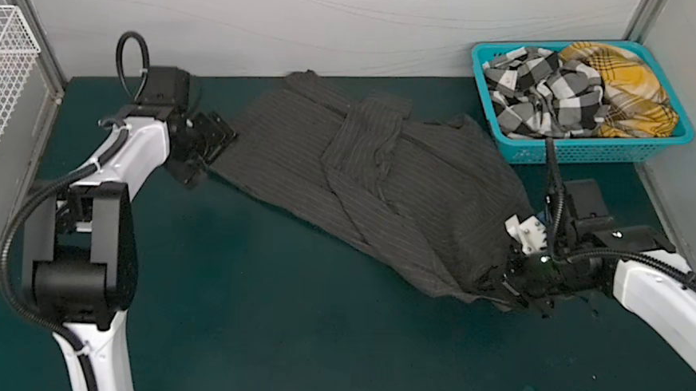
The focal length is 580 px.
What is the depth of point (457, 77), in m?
1.243
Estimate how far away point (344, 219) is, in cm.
101.6
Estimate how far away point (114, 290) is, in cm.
54.6
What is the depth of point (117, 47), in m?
0.915
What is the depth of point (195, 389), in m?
0.837
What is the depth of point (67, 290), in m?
0.544
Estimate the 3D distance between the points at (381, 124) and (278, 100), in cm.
22.3
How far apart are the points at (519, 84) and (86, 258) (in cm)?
87.5
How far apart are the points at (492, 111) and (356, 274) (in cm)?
38.5
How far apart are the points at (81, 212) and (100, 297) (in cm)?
8.9
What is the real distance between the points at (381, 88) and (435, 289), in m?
0.509
